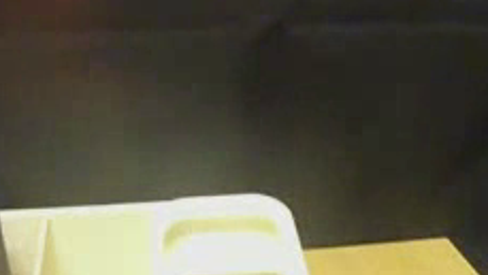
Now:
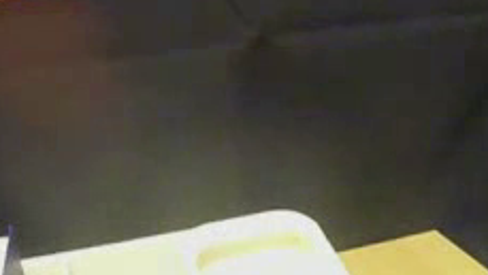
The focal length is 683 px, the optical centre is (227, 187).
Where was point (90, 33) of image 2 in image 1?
[108, 4]
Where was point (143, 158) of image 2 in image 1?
[150, 132]
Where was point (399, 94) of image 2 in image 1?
[415, 95]
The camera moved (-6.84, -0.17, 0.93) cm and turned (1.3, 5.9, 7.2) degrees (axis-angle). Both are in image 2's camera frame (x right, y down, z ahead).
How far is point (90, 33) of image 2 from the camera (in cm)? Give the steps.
Match in image 1: (108, 4)
Lens distortion: too large to triangulate
Depth ≈ 55.7 cm
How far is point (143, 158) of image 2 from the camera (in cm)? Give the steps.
Match in image 1: (150, 132)
Lens distortion: too large to triangulate
Depth ≈ 63.3 cm
